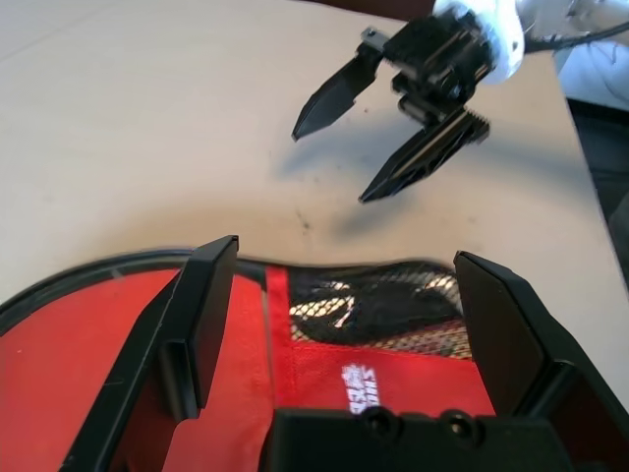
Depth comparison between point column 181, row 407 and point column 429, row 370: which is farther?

point column 429, row 370

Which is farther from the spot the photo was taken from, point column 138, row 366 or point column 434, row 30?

point column 434, row 30

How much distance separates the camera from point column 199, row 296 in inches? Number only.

3.5

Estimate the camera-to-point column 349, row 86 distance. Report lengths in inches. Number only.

10.5

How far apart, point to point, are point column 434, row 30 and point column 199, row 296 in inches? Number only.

8.9

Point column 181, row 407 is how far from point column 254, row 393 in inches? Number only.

4.2

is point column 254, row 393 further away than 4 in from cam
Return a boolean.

True

